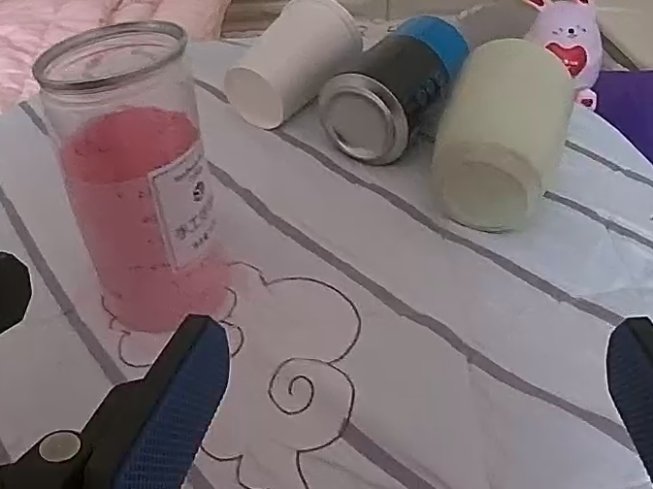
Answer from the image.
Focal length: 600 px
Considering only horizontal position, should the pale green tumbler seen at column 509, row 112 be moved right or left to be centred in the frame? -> Left.
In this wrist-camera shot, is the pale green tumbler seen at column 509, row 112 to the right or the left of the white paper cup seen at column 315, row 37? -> Right.
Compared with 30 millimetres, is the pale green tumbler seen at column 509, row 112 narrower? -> No.
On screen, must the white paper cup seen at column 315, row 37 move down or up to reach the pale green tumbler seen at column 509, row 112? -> Down.
